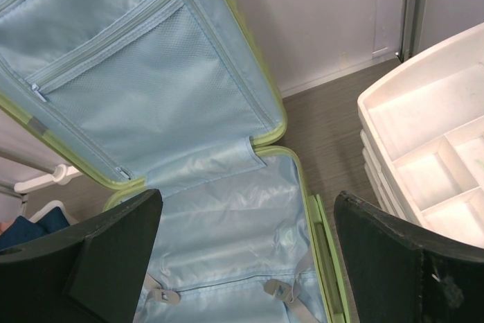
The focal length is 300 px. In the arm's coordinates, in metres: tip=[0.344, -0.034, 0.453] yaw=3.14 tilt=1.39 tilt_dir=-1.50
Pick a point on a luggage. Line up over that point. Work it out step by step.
Luggage: pixel (123, 71)
Spot straight below the gripper: (330, 278)
Gap right in the image ≈ -0.260 m
Gap up in the image ≈ 0.298 m
Image right, in the arm's axes = (cos(yaw), sin(yaw)) = (cos(3.14), sin(3.14)) = (-1.000, 0.002)
Image up, in the arm's axes = (-sin(yaw), cos(yaw)) = (-0.002, -1.000)
Move = gap right × image right + gap up × image up = -0.260 × (-1.000, 0.002) + 0.298 × (-0.002, -1.000) = (0.259, -0.299) m
Target = tip + move = (0.344, -0.034) + (0.259, -0.299) = (0.603, -0.333) m
Length of the move = √(0.259² + (-0.299)²) = 0.396 m
Lined up before moving (within 0.02 m)? 0.396 ≥ 0.02, so no
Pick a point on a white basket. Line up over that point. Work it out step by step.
White basket: pixel (453, 111)
Spot straight below the gripper: (330, 278)
Gap right in the image ≈ 0.179 m
Gap up in the image ≈ 0.162 m
Image right, in the arm's axes = (cos(yaw), sin(yaw)) = (cos(3.14), sin(3.14)) = (-1.000, 0.002)
Image up, in the arm's axes = (-sin(yaw), cos(yaw)) = (-0.002, -1.000)
Move = gap right × image right + gap up × image up = 0.179 × (-1.000, 0.002) + 0.162 × (-0.002, -1.000) = (-0.179, -0.162) m
Target = tip + move = (0.344, -0.034) + (-0.179, -0.162) = (0.165, -0.196) m
Length of the move = √((-0.179)² + (-0.162)²) = 0.241 m
Lined up before moving (within 0.02 m)? 0.241 ≥ 0.02, so no
